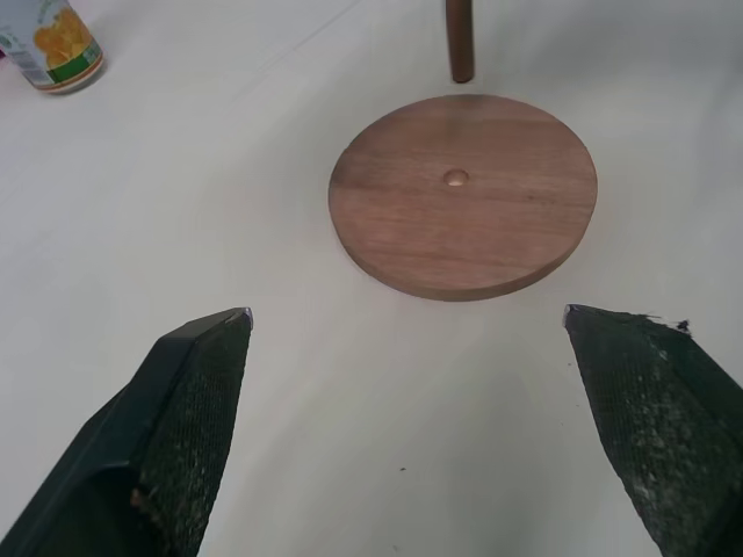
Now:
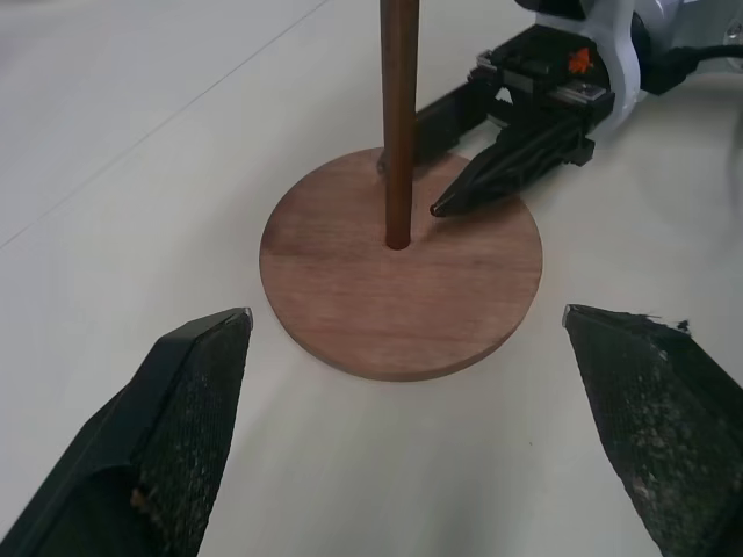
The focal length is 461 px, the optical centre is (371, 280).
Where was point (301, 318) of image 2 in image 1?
[361, 240]
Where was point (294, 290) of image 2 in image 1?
[356, 217]
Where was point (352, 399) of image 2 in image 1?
[402, 312]
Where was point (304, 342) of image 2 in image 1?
[362, 261]
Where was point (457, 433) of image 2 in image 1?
[497, 346]
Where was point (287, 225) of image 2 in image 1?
[354, 162]
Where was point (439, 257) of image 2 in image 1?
[493, 192]
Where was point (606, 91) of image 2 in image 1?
moved
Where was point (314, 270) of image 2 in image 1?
[375, 201]
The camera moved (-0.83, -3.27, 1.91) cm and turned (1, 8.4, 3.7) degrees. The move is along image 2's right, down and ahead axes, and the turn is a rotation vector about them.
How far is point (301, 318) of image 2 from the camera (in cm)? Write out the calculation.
Same point in image 1: (361, 240)
Lens distortion: small
With the camera's turn undone = (361, 240) rotated by (-1, -8.4, -3.7) degrees = (290, 251)
Shift in y = 251 - 318 = -67 px
Pixels from centre = 251 - 280 = -29 px
Depth = (focal length * move down - pixels from centre * move ahead) / shift = (461 * (-3.27) - (-29) * 1.91) / (-67) = (-1507.47 - (-55.39)) / (-67) = -1452.08 / (-67) = 21.7 cm
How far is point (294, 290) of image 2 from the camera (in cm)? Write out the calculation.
Same point in image 1: (356, 217)
Lens distortion: small
With the camera's turn undone = (356, 217) rotated by (-1, -8.4, -3.7) degrees = (284, 228)
Shift in y = 228 - 290 = -62 px
Pixels from centre = 228 - 280 = -52 px
Depth = (focal length * move down - pixels from centre * move ahead) / shift = (461 * (-3.27) - (-52) * 1.91) / (-62) = (-1507.47 - (-99.32)) / (-62) = -1408.15 / (-62) = 22.7 cm
